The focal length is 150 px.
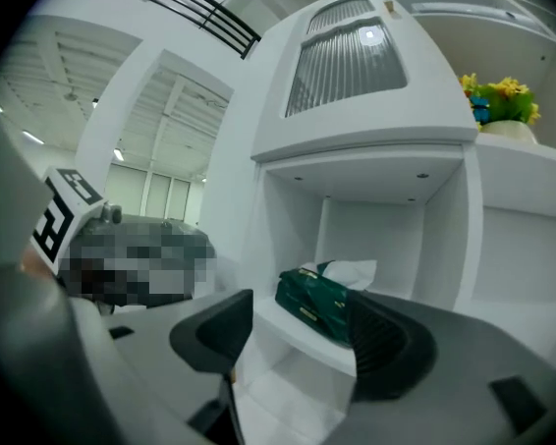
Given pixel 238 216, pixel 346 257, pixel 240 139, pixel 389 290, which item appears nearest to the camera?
pixel 389 290

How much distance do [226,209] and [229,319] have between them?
829 mm

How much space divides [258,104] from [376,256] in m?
1.015

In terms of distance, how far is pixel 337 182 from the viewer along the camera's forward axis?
233mm

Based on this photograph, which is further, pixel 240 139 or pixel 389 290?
pixel 240 139

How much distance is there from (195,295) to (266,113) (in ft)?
2.078

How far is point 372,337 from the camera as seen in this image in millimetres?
55

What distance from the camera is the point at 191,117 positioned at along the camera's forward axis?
198.4cm

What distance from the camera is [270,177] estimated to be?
0.245 meters

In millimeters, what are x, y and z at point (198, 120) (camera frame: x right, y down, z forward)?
(-1366, -1692, 2071)

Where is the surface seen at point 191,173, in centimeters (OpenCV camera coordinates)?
(-329.5, -181.0, 508.5)

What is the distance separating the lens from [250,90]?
0.914m

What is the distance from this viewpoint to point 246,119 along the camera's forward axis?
861 millimetres

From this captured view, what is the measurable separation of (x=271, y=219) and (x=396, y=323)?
23.0 cm

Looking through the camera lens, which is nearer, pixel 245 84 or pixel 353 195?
pixel 353 195

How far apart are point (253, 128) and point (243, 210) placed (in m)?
0.484

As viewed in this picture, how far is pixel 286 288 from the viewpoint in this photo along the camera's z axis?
0.765 feet

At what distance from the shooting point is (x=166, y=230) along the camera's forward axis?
44.7cm

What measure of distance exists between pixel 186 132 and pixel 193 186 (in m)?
3.862

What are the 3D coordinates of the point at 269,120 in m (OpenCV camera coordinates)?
(-0.017, -0.175, 0.224)

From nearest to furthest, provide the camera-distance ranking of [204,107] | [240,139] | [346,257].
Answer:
[346,257], [240,139], [204,107]

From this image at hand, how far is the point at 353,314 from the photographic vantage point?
77 millimetres

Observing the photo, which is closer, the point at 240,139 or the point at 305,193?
the point at 305,193
